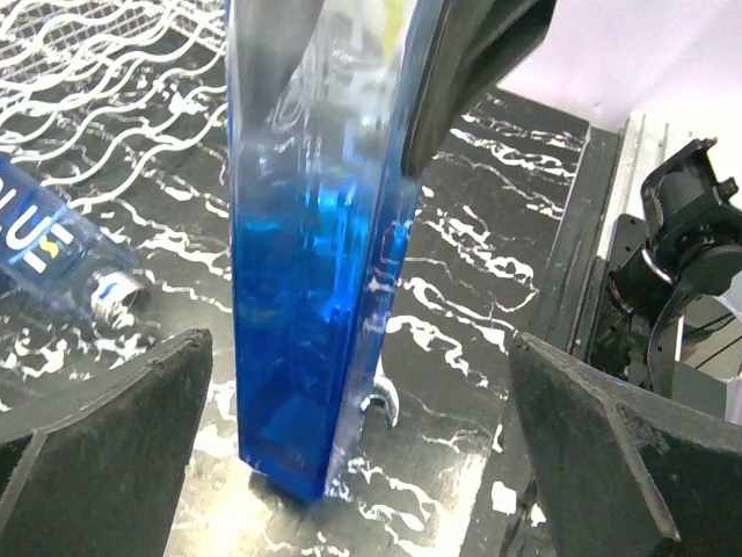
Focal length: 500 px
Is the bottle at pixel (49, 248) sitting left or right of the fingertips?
left
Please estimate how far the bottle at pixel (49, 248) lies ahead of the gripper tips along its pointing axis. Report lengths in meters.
0.147 m
